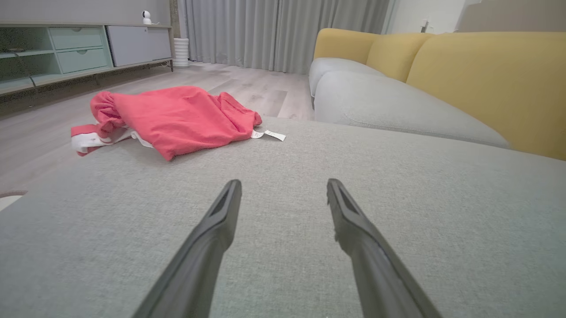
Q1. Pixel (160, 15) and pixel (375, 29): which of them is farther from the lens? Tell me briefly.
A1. Comparing how far pixel (160, 15) and pixel (375, 29) are from the camera, the farther is pixel (375, 29).

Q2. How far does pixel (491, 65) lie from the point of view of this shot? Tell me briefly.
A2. From the viewpoint of this photo, pixel (491, 65) is 80.2 cm away.

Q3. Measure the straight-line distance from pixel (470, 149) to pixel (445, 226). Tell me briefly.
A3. distance from pixel (470, 149) to pixel (445, 226) is roughly 28.3 cm

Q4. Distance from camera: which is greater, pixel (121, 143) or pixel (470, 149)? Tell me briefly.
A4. Comparing pixel (470, 149) and pixel (121, 143), the more distant object is pixel (470, 149).

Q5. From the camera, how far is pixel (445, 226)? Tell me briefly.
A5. In this image, the depth of pixel (445, 226) is roughly 21.5 cm.

